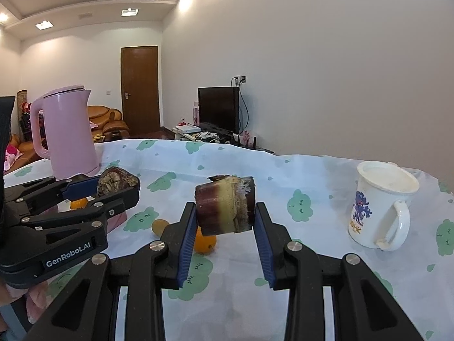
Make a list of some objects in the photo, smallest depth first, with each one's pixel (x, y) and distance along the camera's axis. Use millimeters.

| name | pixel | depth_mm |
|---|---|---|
| white mug | [380, 216] | 177 |
| orange fruit | [203, 245] | 210 |
| small brown round fruit | [158, 226] | 240 |
| pink electric kettle | [71, 152] | 364 |
| black television | [219, 109] | 2019 |
| brown leather sofa | [111, 126] | 3195 |
| brown wooden door | [139, 65] | 3810 |

